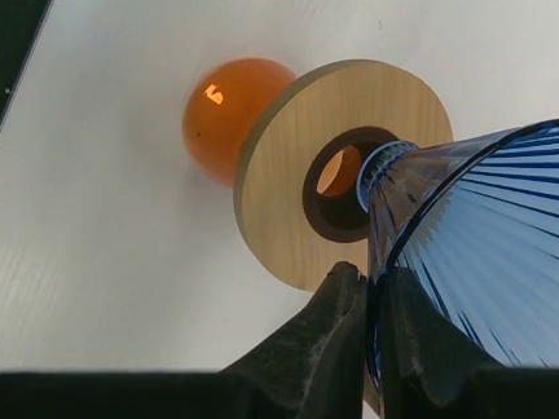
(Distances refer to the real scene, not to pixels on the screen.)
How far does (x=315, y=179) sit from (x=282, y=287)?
21.6 cm

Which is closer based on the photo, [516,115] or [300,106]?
[300,106]

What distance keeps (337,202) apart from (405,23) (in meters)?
0.195

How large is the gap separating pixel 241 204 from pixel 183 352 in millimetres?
231

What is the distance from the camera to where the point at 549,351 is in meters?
0.166

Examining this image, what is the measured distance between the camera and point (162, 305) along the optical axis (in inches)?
16.67

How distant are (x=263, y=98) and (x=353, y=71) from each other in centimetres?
13.0

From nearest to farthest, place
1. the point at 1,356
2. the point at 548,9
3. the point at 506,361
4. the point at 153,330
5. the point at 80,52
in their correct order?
the point at 506,361
the point at 80,52
the point at 1,356
the point at 153,330
the point at 548,9

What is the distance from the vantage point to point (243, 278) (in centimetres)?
44.3

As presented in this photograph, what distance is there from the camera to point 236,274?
1.438 feet

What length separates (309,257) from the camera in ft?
0.909

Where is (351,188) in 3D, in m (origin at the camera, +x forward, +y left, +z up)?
(0.293, -0.039, 0.011)

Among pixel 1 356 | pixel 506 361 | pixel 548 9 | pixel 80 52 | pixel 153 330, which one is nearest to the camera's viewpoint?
pixel 506 361

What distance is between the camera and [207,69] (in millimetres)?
368

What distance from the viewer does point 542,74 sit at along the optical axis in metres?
0.489

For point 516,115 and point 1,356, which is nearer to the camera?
point 1,356

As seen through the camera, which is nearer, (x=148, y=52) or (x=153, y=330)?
(x=148, y=52)

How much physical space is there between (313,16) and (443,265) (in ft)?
0.826

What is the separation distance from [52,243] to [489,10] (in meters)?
0.367

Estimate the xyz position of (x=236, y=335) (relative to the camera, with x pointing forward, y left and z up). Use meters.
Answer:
(0.461, 0.032, -0.101)

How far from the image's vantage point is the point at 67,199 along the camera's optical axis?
367 mm

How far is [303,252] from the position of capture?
0.900 ft

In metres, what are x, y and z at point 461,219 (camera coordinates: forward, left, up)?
(0.178, -0.060, -0.003)
